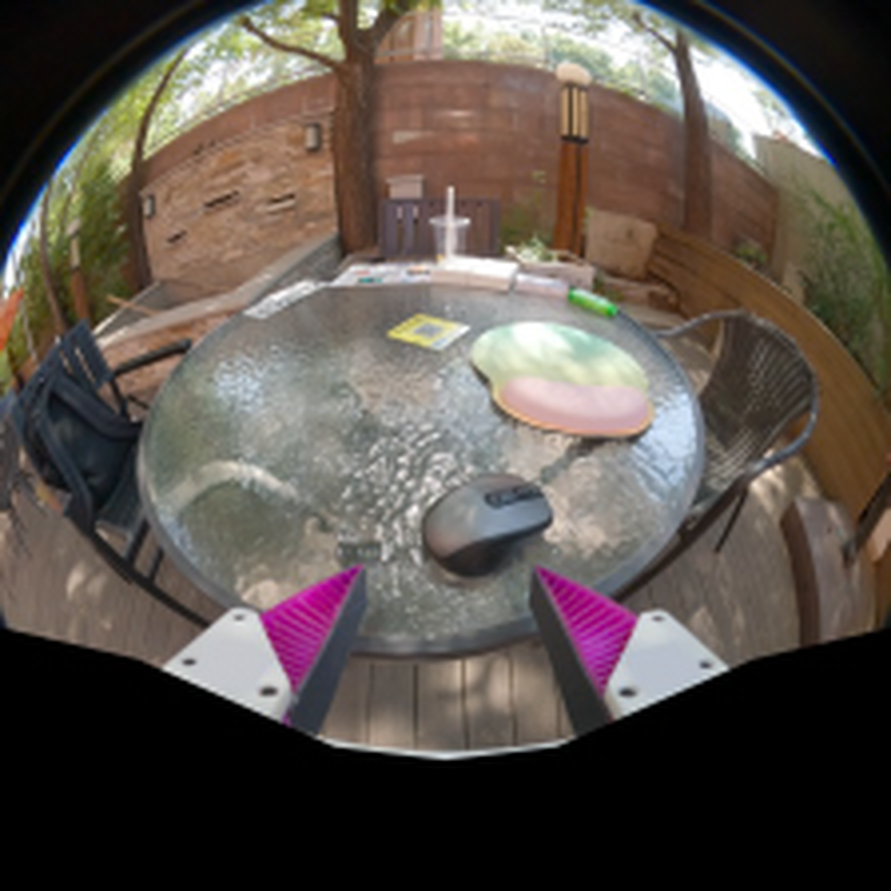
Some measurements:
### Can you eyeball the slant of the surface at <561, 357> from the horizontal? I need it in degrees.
1

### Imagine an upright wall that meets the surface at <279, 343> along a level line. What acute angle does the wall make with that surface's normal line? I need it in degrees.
0

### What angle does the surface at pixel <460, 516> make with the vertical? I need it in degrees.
74

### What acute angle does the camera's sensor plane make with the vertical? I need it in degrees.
44

